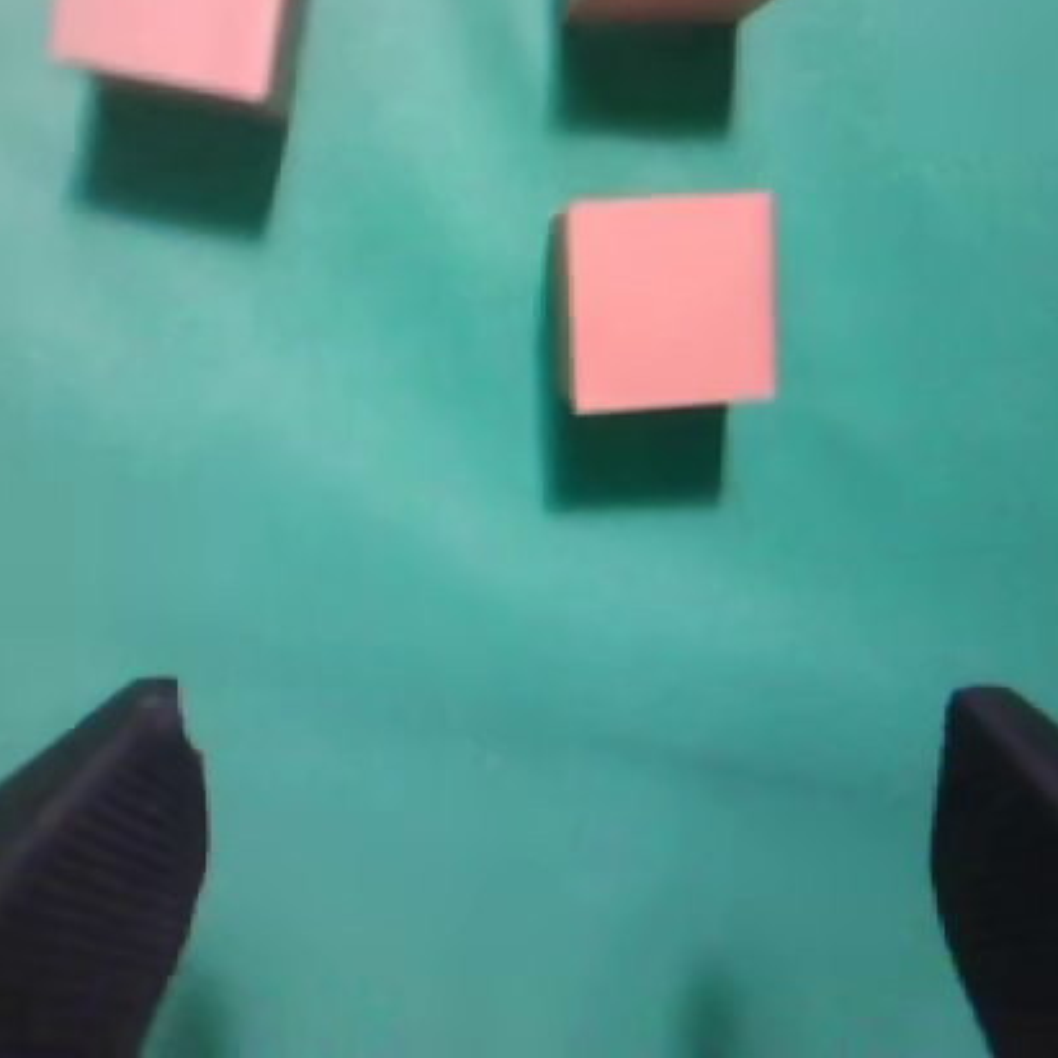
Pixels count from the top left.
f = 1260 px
1. open gripper how much for the pink cube @ (x=662, y=279) (cm)? Round it. Tell me briefly.
To fit around the pink cube @ (x=662, y=279), the fingers should spread 3 cm.
2. Depth to the pink cube @ (x=662, y=279), please. (Unit: cm) Round it. Tell me briefly.
The estimated depth of the pink cube @ (x=662, y=279) from the camera is 19 cm.
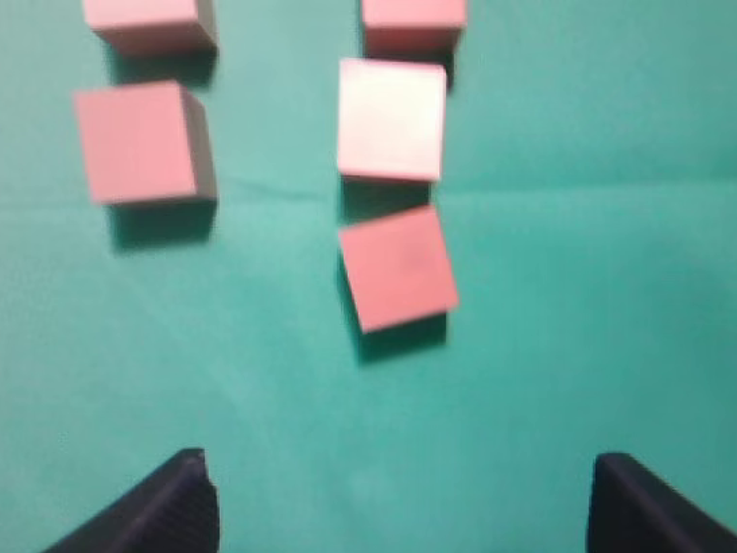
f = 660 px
3. Depth to the pink cube @ (x=143, y=134), please. (Unit: cm) Round it. Tell me briefly.
The estimated depth of the pink cube @ (x=143, y=134) from the camera is 19 cm.
